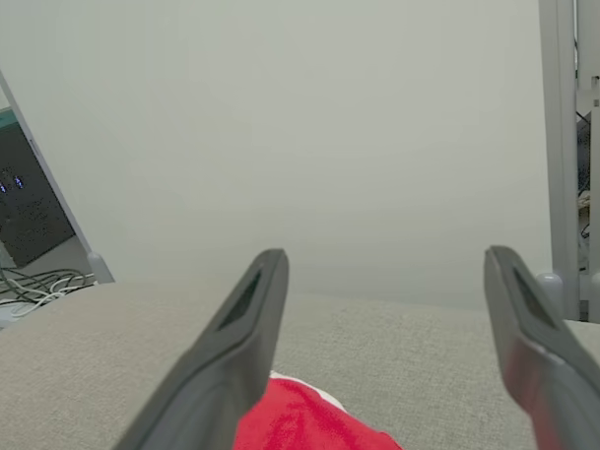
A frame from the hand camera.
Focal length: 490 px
Query: From the camera's point of view, how much farther is pixel (102, 185) than pixel (571, 88)? Roughly is fine.
Result: Around 52 cm.
Query: From the camera's point of view, how much farther is pixel (314, 174) than pixel (290, 15)? Roughly is fine.
Result: Around 12 cm.
Query: From the camera's point of view, how much farther is pixel (25, 148) than pixel (568, 108)? Roughly is fine.
Result: Around 100 cm.
